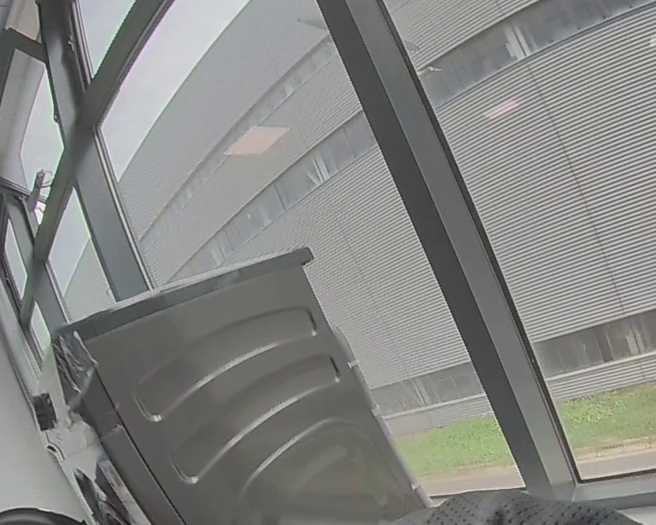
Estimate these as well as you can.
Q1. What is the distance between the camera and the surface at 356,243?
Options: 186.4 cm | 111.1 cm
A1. 111.1 cm

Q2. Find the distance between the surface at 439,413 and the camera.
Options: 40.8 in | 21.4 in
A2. 40.8 in

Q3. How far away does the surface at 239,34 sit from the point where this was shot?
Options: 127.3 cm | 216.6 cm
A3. 127.3 cm

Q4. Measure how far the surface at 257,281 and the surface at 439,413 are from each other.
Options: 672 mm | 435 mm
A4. 672 mm

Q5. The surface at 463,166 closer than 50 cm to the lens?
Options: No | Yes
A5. No

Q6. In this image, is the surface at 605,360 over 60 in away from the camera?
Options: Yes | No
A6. No

